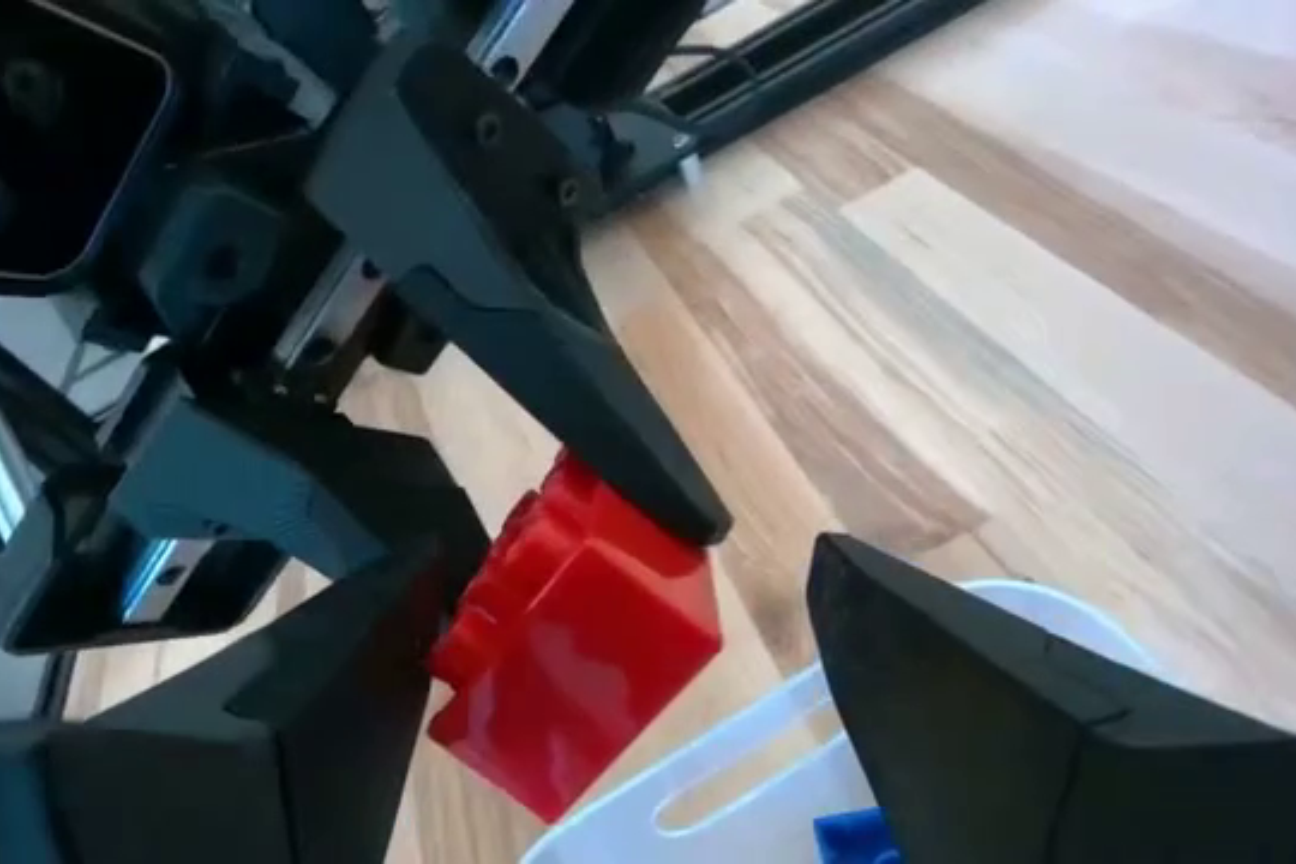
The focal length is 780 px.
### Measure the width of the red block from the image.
25 mm wide.

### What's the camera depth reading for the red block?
Roughly 84 mm.

